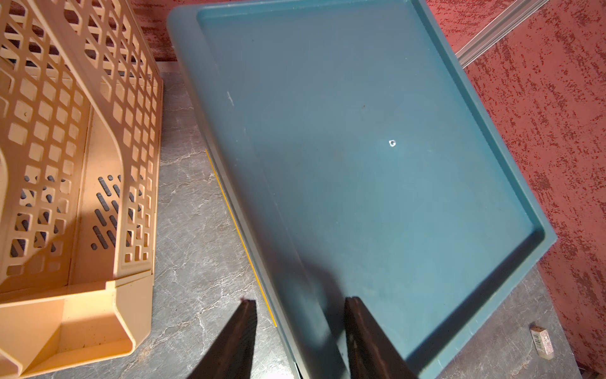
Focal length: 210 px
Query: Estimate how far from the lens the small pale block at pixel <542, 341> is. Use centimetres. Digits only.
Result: 39.9
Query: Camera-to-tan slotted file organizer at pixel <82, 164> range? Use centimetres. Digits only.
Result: 26.3
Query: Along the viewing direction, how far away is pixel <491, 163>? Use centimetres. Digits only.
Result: 15.3
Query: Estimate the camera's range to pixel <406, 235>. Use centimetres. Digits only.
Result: 11.8
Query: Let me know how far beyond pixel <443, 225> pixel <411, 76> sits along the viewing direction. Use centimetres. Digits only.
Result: 2.2
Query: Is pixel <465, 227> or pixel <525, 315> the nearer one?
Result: pixel <465, 227>
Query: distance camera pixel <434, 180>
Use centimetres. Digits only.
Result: 13.4
